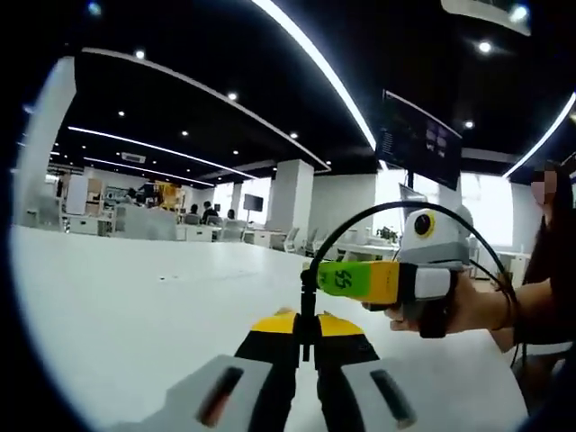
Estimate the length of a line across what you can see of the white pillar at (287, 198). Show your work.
True size ≈ 98.5 cm
Opposite edges: (273, 197), (311, 202)
Apparent size = √((311 - 273)² + (202 - 197)²) = 38 px
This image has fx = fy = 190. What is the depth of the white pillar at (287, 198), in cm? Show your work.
Depth = focal length · true size / apparent size = 190 · 98.5 / 38 = 492.5 cm
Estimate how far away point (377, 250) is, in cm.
195.8
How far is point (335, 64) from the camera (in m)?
1.737
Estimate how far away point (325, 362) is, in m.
0.066
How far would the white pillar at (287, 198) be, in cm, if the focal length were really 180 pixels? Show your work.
Depth = focal length · true size / apparent size = 180 · 98.5 / 38 = 466.6 cm
